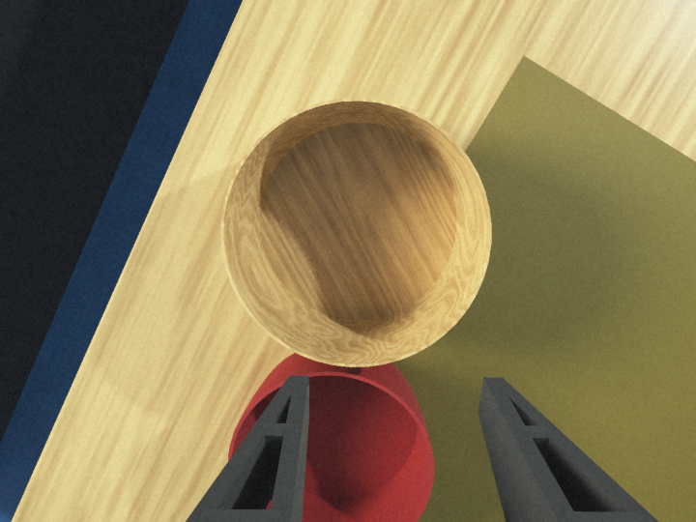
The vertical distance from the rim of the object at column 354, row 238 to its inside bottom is 6.9 cm.
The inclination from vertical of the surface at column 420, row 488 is 1 degree.
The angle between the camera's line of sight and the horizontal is 80 degrees.
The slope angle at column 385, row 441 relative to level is 0 degrees.
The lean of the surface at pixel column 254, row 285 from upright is 2 degrees.
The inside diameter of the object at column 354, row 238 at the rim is 12.7 cm.
